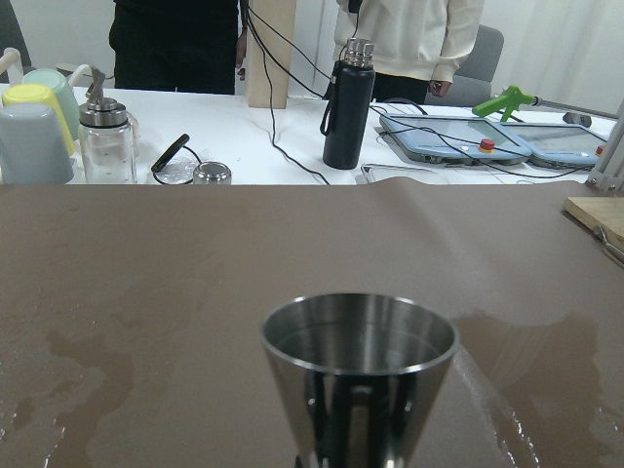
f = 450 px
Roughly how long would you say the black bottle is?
about 0.229 m

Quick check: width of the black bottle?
about 0.070 m

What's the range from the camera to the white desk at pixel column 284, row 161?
about 0.862 m

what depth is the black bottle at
about 0.804 m

